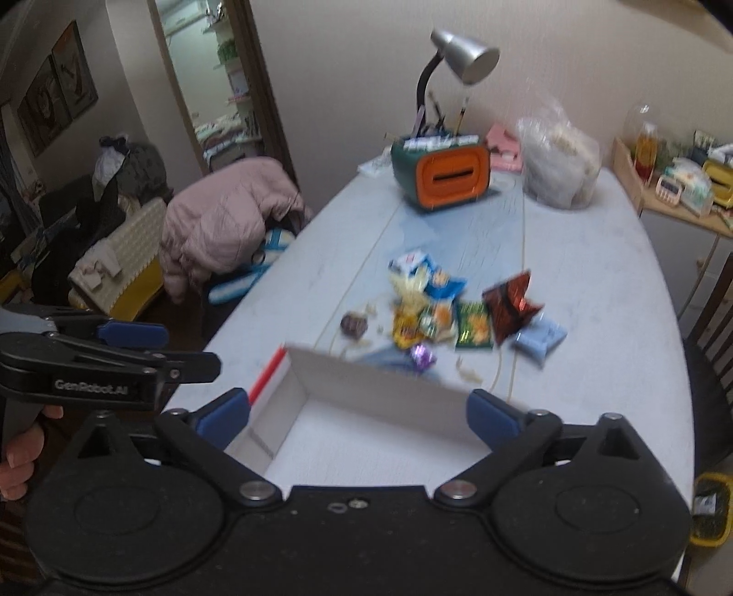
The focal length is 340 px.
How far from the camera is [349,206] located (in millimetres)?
797

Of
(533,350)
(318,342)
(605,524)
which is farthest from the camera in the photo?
(318,342)

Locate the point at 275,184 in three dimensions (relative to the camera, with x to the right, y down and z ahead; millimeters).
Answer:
(-311, -463, 1156)

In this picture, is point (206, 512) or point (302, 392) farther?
point (302, 392)

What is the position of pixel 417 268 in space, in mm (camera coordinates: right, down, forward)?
(86, -67, 517)

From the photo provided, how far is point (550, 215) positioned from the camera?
0.66 m

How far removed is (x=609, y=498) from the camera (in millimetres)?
45

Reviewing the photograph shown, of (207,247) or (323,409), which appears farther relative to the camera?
(207,247)

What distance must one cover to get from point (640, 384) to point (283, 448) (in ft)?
1.64

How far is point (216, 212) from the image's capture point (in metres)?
1.07

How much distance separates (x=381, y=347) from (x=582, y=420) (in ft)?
0.98

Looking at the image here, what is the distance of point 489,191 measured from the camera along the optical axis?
76.2 cm

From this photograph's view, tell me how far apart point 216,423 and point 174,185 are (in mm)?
2233

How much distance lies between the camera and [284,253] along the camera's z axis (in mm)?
702

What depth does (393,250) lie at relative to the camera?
2.130 feet

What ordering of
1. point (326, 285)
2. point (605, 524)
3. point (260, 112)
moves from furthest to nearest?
1. point (260, 112)
2. point (326, 285)
3. point (605, 524)

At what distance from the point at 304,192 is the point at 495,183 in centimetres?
92.6

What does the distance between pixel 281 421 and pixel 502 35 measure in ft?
3.74

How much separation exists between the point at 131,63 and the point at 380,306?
205.7 centimetres

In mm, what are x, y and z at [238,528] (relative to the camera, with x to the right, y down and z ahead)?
(-20, 36, 46)

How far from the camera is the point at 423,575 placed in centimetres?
3.7

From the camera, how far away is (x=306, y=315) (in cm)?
56.4
